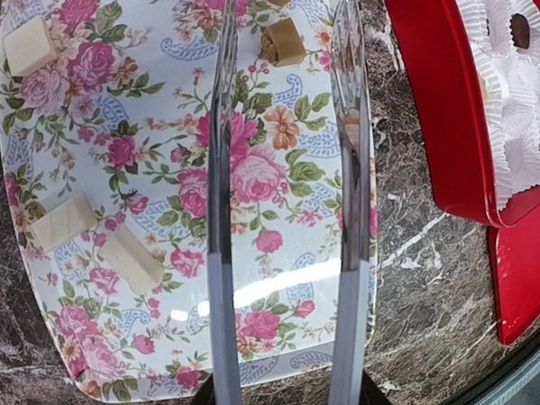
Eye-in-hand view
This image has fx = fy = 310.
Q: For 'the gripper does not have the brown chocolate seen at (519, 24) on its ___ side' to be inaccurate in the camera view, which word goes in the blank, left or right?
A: Right
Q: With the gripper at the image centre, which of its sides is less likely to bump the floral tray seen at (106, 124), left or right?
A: Right
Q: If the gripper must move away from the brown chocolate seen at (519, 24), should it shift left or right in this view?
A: Left
